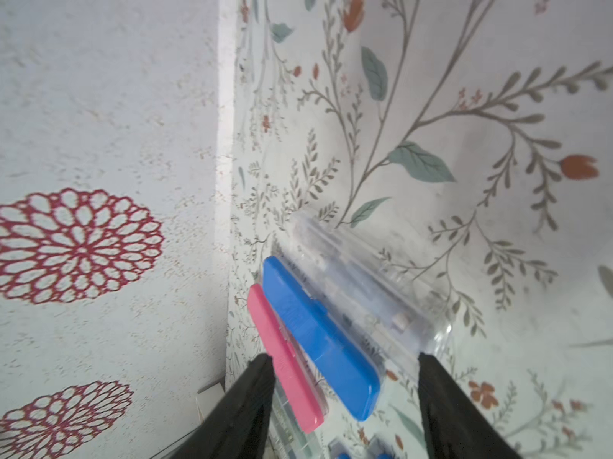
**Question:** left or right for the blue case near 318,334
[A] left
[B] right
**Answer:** [A] left

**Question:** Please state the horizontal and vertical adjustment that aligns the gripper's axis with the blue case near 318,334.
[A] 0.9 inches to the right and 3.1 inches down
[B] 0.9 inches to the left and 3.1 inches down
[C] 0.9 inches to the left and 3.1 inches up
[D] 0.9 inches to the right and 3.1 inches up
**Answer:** [B] 0.9 inches to the left and 3.1 inches down

